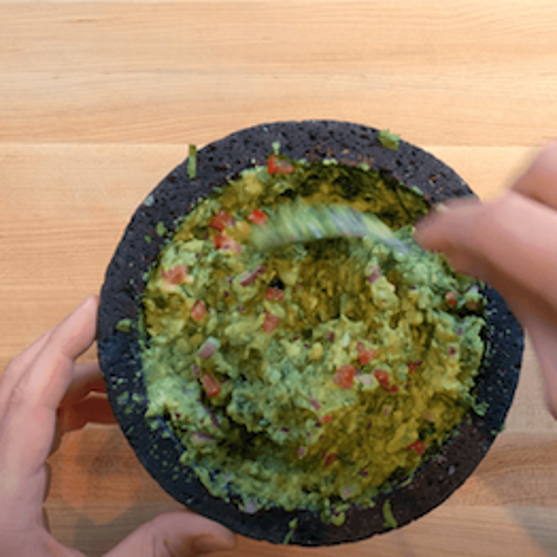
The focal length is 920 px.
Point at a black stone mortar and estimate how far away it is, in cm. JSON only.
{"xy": [130, 343], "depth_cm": 42.9}
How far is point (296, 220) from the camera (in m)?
0.44
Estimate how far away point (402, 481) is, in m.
0.44
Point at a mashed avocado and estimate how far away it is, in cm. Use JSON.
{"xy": [307, 343], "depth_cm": 44.9}
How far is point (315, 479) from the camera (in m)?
0.45
